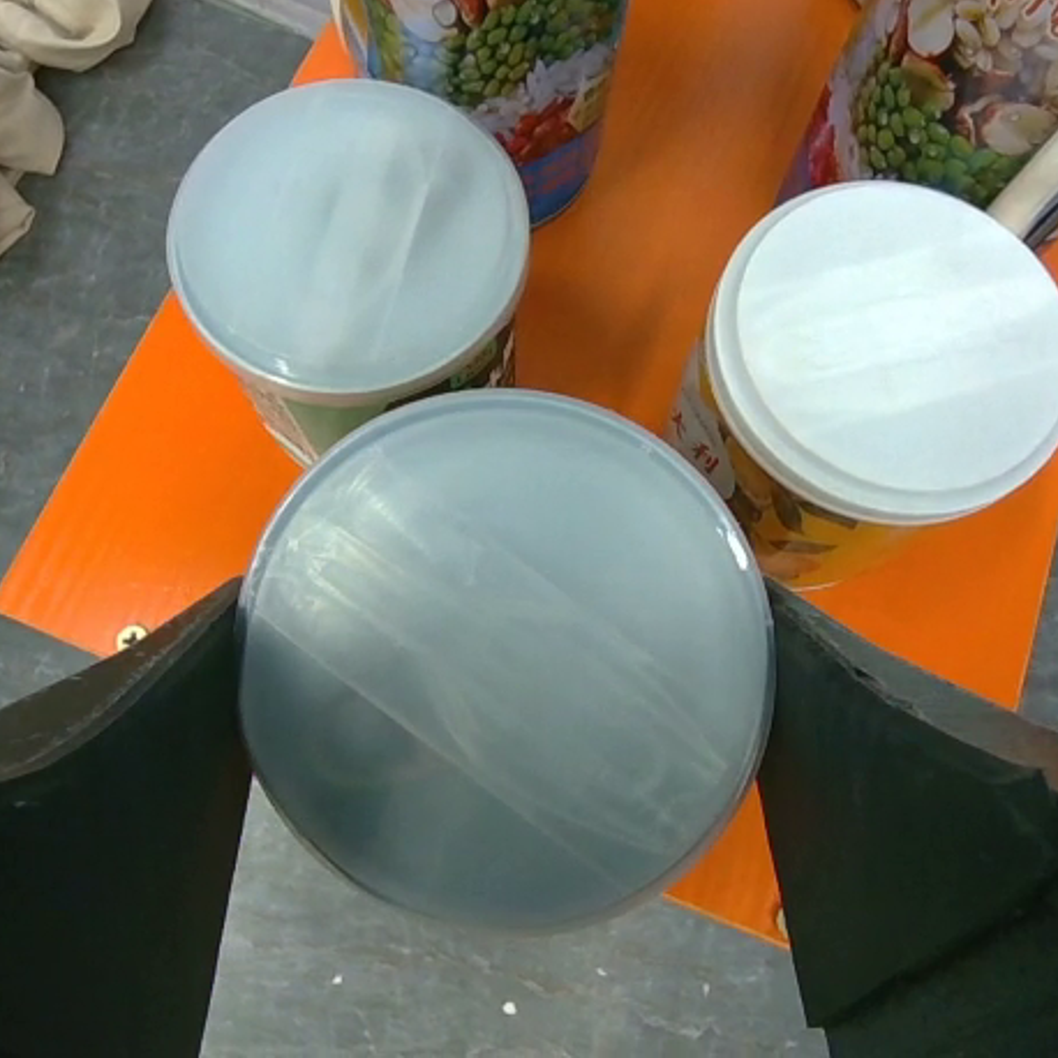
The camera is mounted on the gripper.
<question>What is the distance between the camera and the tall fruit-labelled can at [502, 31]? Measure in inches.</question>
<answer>Approx. 7.1 inches</answer>
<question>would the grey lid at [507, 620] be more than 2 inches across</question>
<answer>Yep</answer>
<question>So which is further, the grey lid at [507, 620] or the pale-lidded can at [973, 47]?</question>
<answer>The pale-lidded can</answer>
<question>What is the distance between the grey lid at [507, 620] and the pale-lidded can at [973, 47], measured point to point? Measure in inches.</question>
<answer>Approx. 5.0 inches</answer>
